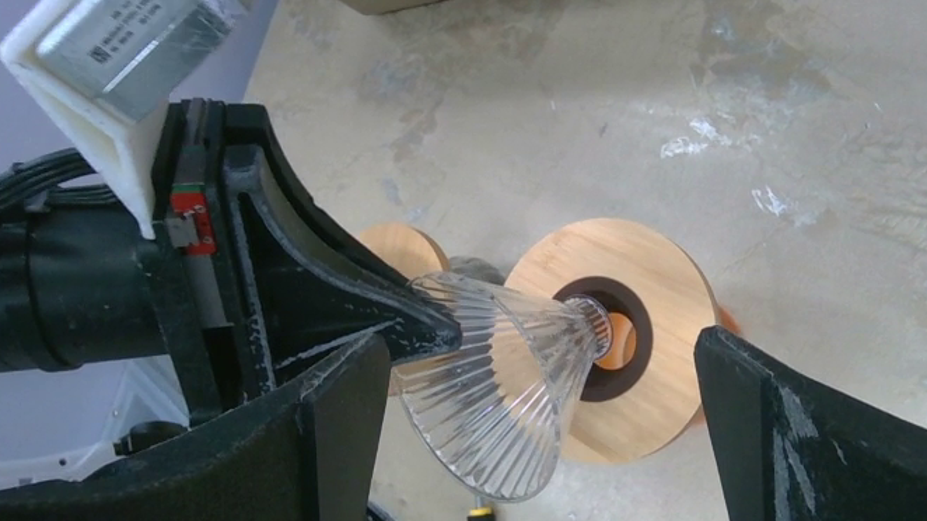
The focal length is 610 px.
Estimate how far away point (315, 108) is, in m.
0.643
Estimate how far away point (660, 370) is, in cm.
27.9
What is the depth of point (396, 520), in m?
0.527
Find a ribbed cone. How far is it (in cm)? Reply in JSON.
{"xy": [489, 397], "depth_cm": 26.8}
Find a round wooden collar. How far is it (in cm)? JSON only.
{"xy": [608, 259], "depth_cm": 29.8}
